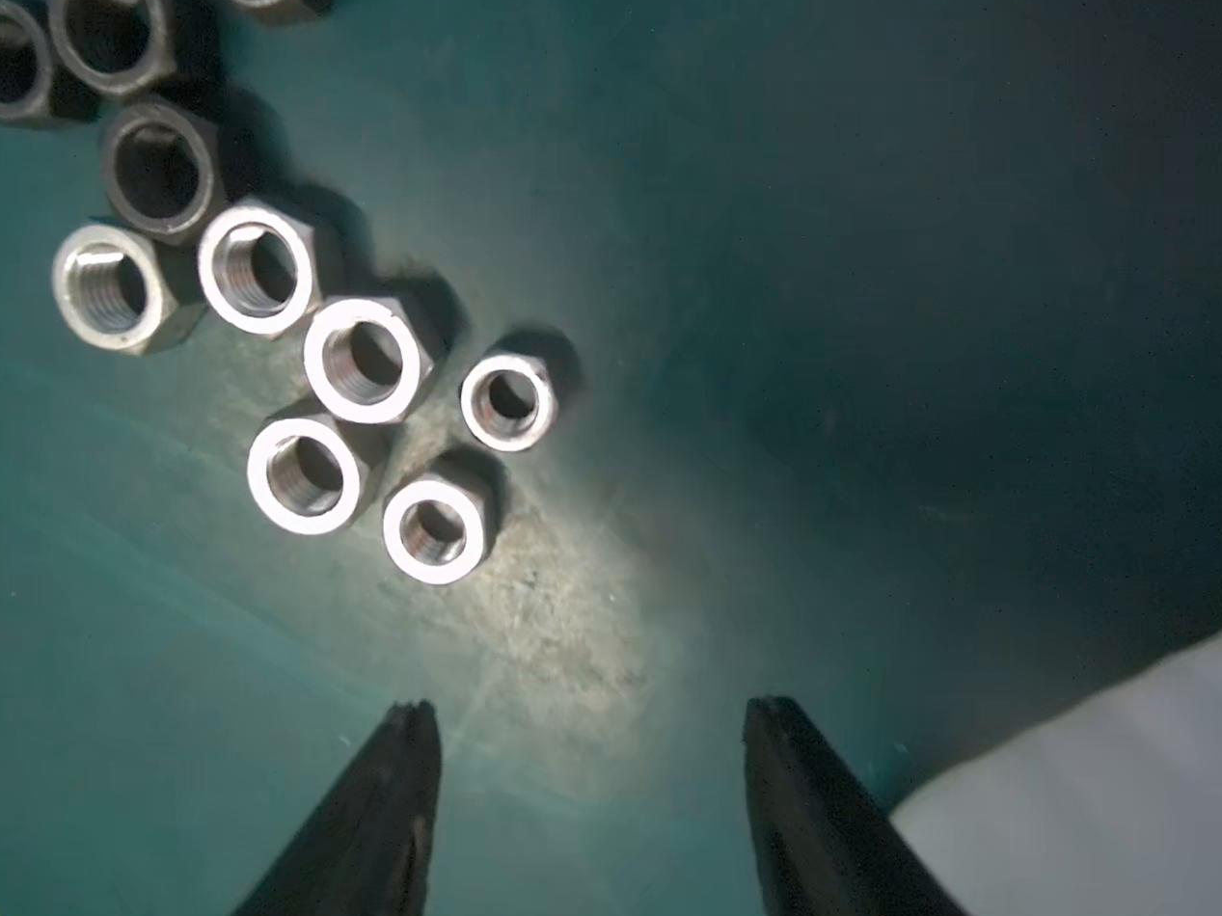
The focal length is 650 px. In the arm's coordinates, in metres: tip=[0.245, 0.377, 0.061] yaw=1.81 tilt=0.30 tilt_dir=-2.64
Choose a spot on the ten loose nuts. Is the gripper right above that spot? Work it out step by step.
Ten loose nuts: at (313, 356)
Spot straight below the gripper: (614, 609)
Error right in the picture: about -0.058 m
Error up in the picture: about 0.052 m
Picture right, in the arm's axes = (cos(yaw), sin(yaw)) = (cos(1.81), sin(1.81)) = (-0.237, 0.972)
Picture up, in the arm's axes = (-sin(yaw), cos(yaw)) = (-0.972, -0.237)
Move = error right * picture right + error up * picture up = -0.058 * (-0.237, 0.972) + 0.052 * (-0.972, -0.237) = (-0.037, -0.069) m
Goal = tip + move = (0.245, 0.377) + (-0.037, -0.069) = (0.208, 0.308) m
Length of the move = sqrt((-0.037)^2 + (-0.069)^2) = 0.078 m
Lined up (within 0.02 m)? 0.078 >= 0.02, so no
